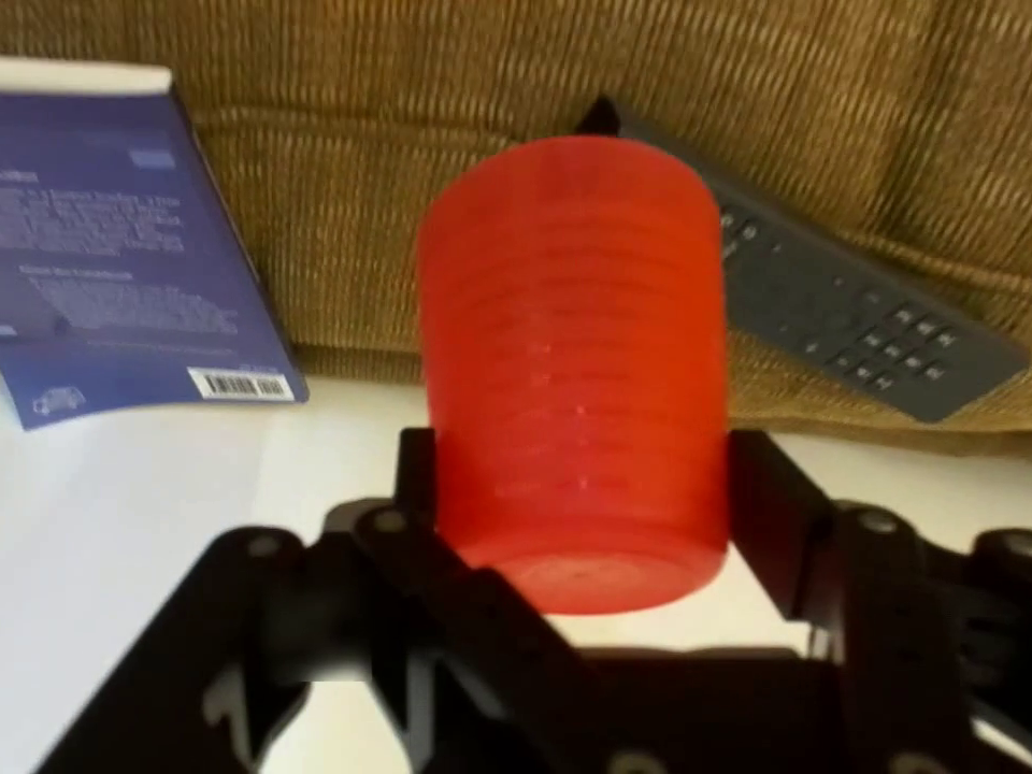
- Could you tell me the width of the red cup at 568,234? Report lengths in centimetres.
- About 6.0 cm
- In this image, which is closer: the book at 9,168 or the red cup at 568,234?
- The red cup
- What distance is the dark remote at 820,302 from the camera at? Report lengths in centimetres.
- About 28.2 cm
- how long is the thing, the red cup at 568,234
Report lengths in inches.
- About 3.8 in
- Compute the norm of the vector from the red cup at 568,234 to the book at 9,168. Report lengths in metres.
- About 0.212 m
